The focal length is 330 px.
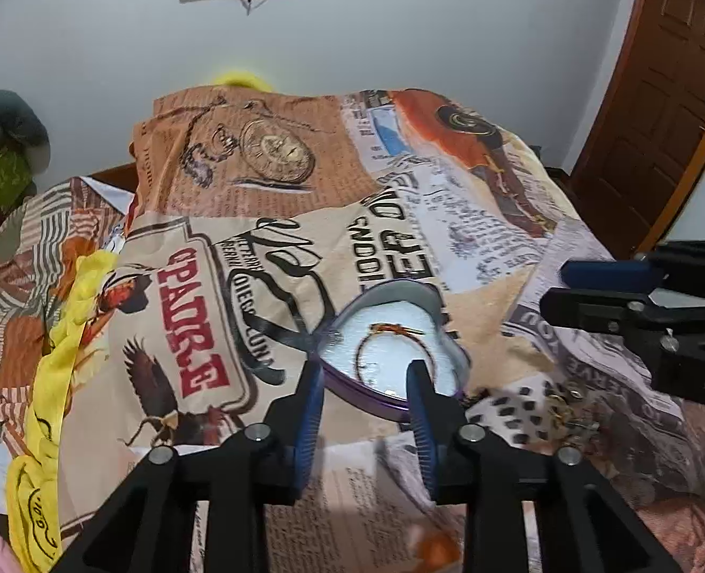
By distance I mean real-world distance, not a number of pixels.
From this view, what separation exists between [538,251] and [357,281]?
0.203 meters

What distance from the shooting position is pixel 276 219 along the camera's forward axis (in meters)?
0.429

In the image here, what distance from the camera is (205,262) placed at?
26.5 centimetres

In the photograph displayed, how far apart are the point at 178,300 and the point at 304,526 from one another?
0.612 feet

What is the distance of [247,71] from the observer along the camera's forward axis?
1035mm

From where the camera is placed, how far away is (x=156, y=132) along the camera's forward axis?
0.400m

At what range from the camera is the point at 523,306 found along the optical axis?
249 millimetres

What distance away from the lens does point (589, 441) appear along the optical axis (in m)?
0.161

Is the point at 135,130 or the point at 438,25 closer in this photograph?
the point at 135,130

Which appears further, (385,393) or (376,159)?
(376,159)

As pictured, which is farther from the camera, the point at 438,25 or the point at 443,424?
the point at 438,25

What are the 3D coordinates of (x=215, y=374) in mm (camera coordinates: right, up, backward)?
(-94, -60, -206)

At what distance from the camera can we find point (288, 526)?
0.147 metres

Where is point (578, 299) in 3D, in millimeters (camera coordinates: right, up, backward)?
(97, -5, -117)

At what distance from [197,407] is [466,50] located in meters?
1.642

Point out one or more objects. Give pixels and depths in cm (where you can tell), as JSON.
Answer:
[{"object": "heart-shaped tin", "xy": [451, 355], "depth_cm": 21.7}, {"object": "bracelet", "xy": [390, 342]}, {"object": "smooth metal tin", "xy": [398, 293], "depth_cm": 25.2}]

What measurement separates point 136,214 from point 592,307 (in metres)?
0.473

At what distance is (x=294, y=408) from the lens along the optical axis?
9.2 cm
